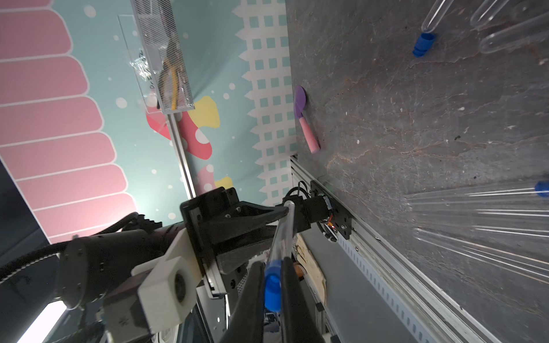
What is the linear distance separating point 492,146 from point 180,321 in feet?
0.96

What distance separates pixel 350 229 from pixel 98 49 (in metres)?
0.84

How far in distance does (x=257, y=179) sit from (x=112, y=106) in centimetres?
54.1

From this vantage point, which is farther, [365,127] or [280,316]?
[365,127]

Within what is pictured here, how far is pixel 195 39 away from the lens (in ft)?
1.99

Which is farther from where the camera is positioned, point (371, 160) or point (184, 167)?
point (184, 167)

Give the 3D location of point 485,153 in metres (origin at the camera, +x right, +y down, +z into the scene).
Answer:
(0.205, -0.016, 0.192)

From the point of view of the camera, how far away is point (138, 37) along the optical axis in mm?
539

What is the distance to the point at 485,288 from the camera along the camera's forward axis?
0.22 m

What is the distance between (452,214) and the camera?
0.773 feet

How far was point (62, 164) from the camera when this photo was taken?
614mm

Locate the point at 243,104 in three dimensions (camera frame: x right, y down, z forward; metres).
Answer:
(-0.114, -0.229, 0.704)

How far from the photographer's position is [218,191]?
231mm

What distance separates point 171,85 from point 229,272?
49.7cm

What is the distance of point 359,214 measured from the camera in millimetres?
420

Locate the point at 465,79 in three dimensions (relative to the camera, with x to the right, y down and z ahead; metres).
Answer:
(0.190, -0.085, 0.194)

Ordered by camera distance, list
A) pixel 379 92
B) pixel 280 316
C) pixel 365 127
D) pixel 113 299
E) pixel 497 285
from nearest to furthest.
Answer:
pixel 280 316 → pixel 113 299 → pixel 497 285 → pixel 379 92 → pixel 365 127

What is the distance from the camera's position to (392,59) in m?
0.27

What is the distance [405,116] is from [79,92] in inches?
33.16

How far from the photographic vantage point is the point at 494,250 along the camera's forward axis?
203 millimetres

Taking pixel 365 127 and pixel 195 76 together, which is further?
pixel 195 76

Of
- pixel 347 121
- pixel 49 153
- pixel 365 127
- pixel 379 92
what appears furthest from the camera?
pixel 49 153

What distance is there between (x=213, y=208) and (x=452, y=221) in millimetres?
281
